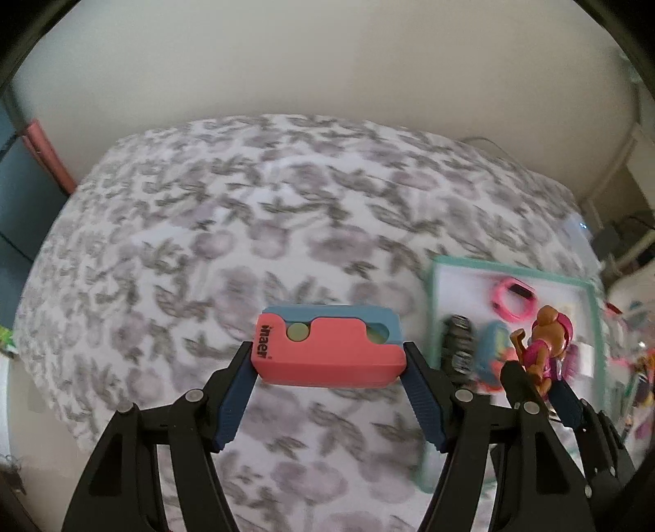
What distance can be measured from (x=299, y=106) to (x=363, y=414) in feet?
1.76

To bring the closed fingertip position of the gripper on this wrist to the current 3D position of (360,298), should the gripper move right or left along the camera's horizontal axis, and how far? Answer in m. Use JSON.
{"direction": "right", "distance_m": 0.035}

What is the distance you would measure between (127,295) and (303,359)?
0.31 metres

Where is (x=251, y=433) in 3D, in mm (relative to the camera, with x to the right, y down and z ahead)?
(-72, 146, 202)

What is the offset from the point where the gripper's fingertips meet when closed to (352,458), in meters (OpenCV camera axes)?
(0.025, 0.129, 0.060)

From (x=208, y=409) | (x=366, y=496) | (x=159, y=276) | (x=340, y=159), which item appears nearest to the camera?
(x=208, y=409)

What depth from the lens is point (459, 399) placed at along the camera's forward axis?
68mm

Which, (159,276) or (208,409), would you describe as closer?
(208,409)

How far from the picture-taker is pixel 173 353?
236 mm

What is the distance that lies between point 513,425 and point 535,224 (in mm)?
393

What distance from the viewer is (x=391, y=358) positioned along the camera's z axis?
0.10 meters

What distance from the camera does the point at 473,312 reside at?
24.2 cm

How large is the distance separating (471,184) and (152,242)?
491 millimetres

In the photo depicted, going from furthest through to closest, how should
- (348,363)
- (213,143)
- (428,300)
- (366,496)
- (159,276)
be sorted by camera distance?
(213,143) > (159,276) > (428,300) > (366,496) > (348,363)

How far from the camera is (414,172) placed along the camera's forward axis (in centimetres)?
33.6

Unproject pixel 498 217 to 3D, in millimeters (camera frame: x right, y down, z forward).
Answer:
(253, -94, 300)

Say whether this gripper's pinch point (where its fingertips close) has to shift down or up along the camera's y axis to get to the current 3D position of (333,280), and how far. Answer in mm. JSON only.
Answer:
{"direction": "up", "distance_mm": 36}

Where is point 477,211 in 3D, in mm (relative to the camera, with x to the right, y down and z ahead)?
(215, -99, 302)

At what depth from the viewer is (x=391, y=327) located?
11.3 centimetres

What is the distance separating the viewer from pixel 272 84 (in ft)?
1.28

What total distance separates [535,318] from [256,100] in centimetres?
63.0

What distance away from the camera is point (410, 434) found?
19.7 cm

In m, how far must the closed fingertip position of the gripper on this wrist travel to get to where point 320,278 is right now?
0.14

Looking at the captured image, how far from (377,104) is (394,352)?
1.554ft

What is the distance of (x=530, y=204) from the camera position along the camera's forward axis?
12.35 inches

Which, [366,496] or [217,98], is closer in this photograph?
[366,496]

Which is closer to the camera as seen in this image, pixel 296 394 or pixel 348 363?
pixel 348 363
